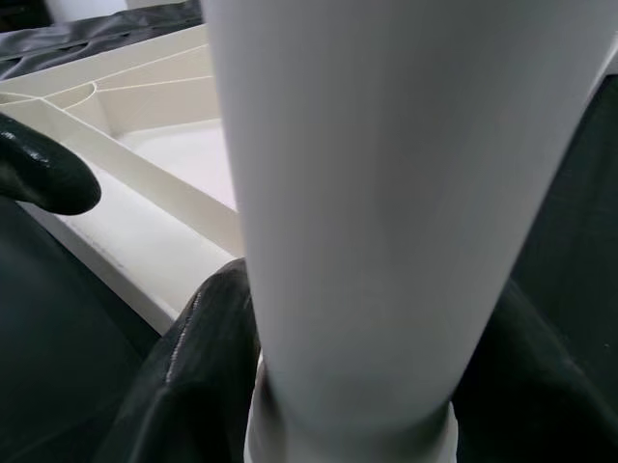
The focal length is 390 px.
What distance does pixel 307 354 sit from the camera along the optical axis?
0.182ft

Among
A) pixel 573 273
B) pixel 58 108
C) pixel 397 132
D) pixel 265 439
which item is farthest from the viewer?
pixel 58 108

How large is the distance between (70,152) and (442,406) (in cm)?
11.6

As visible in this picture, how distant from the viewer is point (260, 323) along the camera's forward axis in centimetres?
6.1

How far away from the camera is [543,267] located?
0.179 m

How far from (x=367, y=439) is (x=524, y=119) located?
0.051 meters

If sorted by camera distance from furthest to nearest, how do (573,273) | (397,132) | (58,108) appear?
1. (58,108)
2. (573,273)
3. (397,132)

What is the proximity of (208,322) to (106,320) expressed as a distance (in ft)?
0.385

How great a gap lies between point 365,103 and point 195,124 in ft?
0.925

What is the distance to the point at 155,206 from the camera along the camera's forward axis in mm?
206

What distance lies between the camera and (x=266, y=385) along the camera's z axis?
6.7cm

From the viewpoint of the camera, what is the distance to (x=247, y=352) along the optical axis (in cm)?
6.5

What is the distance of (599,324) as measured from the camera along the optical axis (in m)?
0.157

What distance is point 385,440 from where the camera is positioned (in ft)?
0.198

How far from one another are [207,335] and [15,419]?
112 millimetres

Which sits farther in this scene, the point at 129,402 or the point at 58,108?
the point at 58,108

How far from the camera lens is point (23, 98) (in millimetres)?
265

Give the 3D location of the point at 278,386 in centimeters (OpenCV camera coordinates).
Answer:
(-0.5, 2.6, 6.3)

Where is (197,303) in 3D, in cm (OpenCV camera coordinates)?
(-2.0, 1.4, 6.8)

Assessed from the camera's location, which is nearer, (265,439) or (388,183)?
(388,183)

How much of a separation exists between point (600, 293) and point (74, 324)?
22.1 cm

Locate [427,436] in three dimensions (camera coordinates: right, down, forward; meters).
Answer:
(0.019, 0.034, 0.062)

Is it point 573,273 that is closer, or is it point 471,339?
point 471,339
